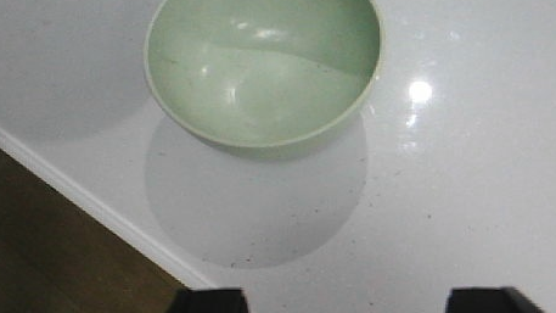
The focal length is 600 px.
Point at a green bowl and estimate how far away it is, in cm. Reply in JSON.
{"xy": [262, 45], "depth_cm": 38.4}
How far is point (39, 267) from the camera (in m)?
1.105
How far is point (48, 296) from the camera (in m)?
1.082
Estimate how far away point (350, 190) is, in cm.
35.8
